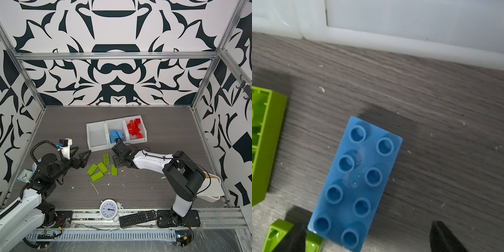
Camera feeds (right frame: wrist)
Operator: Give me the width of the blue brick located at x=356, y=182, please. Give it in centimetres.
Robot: 3.1 centimetres
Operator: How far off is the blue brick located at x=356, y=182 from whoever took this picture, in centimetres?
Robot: 10.8 centimetres
